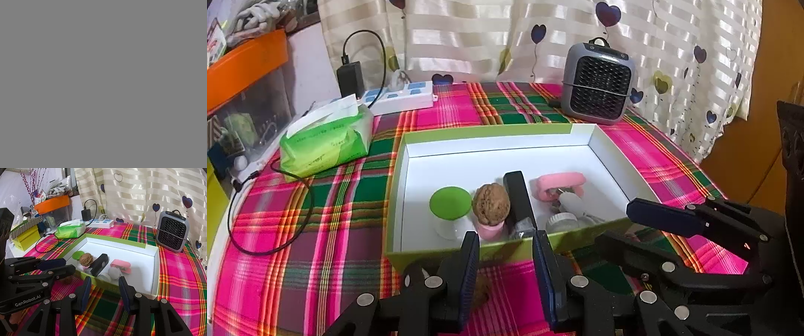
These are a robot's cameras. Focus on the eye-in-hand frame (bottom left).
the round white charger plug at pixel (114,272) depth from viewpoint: 6.7 inches
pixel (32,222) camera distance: 13.8 inches
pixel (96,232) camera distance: 15.3 inches
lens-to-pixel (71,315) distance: 2.0 inches
